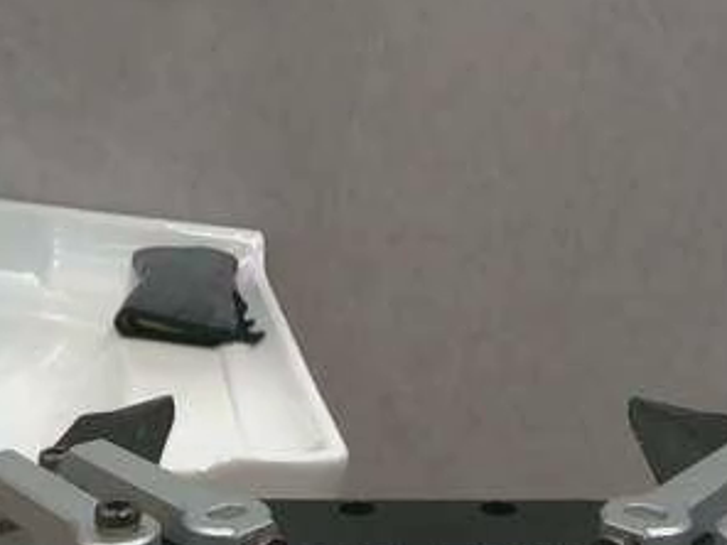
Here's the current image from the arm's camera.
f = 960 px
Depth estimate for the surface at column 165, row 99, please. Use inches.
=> 38 inches
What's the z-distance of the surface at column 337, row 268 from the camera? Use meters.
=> 1.06 meters
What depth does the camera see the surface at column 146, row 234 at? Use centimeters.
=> 97 centimeters
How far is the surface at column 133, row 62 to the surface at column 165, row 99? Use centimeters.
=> 5 centimeters
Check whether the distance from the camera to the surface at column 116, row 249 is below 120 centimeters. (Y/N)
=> Y
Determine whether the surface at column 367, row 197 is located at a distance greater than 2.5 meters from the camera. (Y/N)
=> N
